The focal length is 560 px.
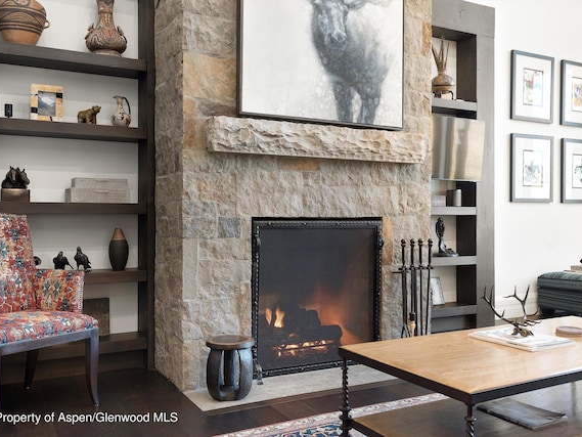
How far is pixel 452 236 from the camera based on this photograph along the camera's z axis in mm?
5041

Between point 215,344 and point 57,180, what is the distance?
4.96ft

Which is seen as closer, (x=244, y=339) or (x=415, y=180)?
(x=244, y=339)

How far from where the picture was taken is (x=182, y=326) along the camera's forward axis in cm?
322

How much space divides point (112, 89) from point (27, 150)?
0.68 meters

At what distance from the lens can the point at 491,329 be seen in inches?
108

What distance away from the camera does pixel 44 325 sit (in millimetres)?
2685

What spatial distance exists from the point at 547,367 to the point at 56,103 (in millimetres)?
3002

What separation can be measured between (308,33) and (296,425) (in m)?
2.29

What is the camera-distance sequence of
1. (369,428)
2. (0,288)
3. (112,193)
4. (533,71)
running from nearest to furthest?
(369,428)
(0,288)
(112,193)
(533,71)

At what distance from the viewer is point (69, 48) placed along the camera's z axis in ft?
11.7

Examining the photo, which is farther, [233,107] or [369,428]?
[233,107]

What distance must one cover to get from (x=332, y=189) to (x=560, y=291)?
9.38 ft

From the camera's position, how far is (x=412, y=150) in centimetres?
386

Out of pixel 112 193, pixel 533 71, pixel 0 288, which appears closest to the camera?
pixel 0 288

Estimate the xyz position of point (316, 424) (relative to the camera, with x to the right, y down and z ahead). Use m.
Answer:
(0.12, 0.99, 2.71)

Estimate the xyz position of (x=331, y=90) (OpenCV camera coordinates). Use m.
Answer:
(0.26, -0.82, 3.60)

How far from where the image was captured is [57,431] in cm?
260

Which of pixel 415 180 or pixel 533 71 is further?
pixel 533 71

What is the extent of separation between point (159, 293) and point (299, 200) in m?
1.07

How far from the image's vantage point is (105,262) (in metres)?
3.70

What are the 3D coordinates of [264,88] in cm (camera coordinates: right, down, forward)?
(-16, -78, 339)

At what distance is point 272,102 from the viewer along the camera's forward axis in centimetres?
341
